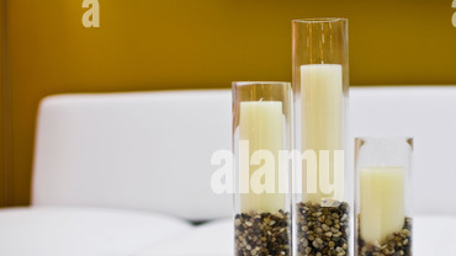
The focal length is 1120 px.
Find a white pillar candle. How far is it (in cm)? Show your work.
Position in the image: (322, 127)
Opposite edges: (319, 202), (321, 64)
Span in the image = sqrt((321 - 319)^2 + (202 - 64)^2) = 138 px
True span: about 24.3 cm
Distance from the camera = focal length * true span / span in the image = 1120 * 24.3 / 138 = 197.2 cm
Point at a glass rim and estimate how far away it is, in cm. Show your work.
Position in the image: (259, 83)
Opposite edges: (232, 83), (290, 83)
Span in the image = 290 - 232 = 58 px
True span: about 9.7 cm
Distance from the camera = focal length * true span / span in the image = 1120 * 9.7 / 58 = 187.3 cm
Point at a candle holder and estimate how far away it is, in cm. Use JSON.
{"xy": [322, 164], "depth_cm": 196.3}
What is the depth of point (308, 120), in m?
1.979
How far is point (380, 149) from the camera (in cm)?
182.7
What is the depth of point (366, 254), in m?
1.839
